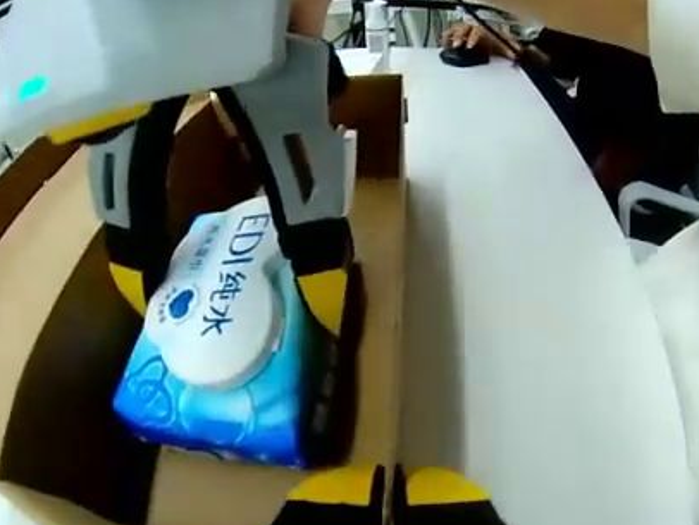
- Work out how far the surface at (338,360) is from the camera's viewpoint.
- 0.189m
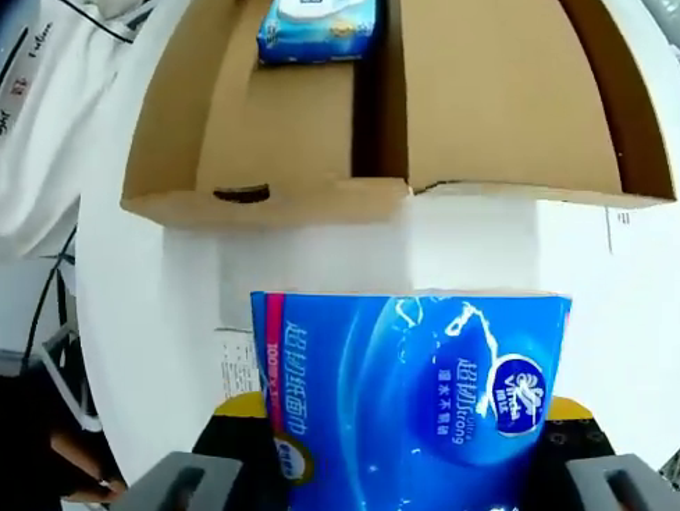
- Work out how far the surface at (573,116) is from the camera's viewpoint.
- 0.119m
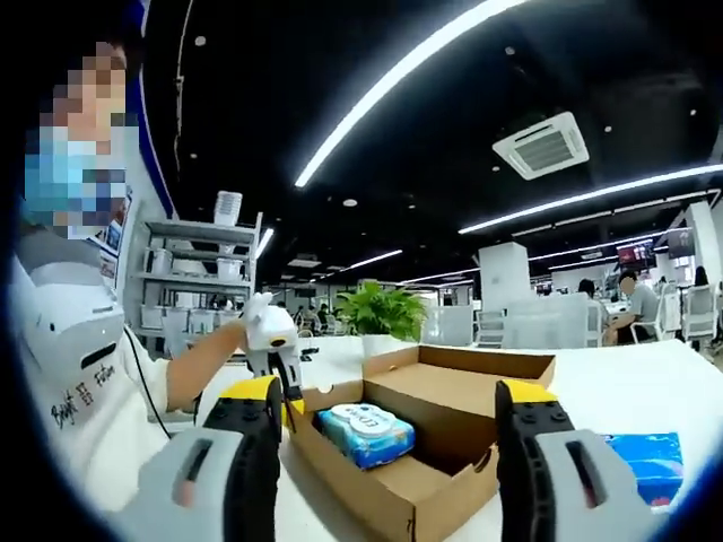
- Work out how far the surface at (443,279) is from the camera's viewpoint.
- 5.288m
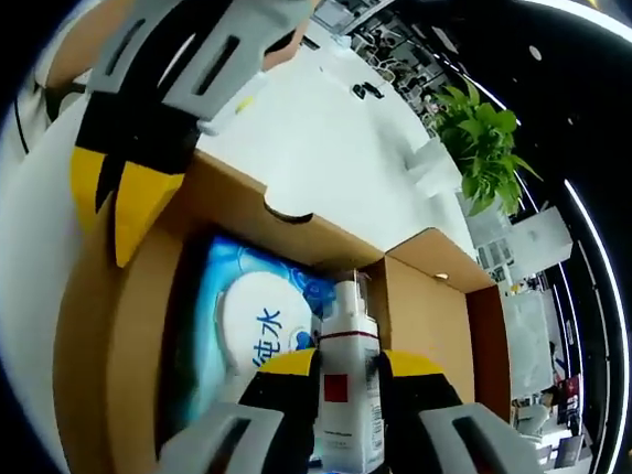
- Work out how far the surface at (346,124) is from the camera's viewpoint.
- 0.445m
